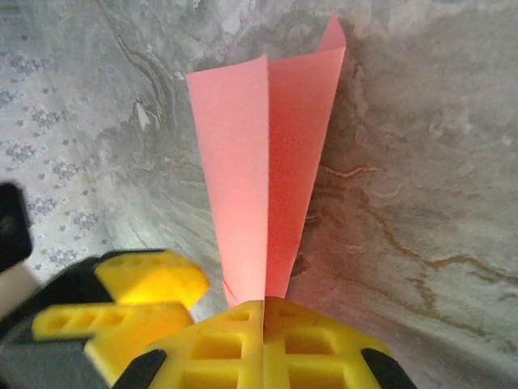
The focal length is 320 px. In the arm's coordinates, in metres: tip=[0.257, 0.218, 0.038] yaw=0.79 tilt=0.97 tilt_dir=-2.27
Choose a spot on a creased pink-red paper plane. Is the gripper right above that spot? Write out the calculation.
Creased pink-red paper plane: pixel (261, 111)
Where the gripper would land: (324, 279)
Offset right in the picture: about -0.027 m
Offset up in the picture: about 0.051 m
Picture right, in the arm's axes = (cos(yaw), sin(yaw)) = (cos(0.79), sin(0.79)) = (0.704, 0.710)
Picture up, in the arm's axes = (-sin(yaw), cos(yaw)) = (-0.710, 0.704)
Move = offset right * picture right + offset up * picture up = -0.027 * (0.704, 0.710) + 0.051 * (-0.710, 0.704) = (-0.055, 0.017) m
Target = tip + move = (0.257, 0.218) + (-0.055, 0.017) = (0.202, 0.235) m
Length of the move = sqrt((-0.055)^2 + 0.017^2) = 0.058 m
Lined up (within 0.02 m)? 0.058 >= 0.02, so no
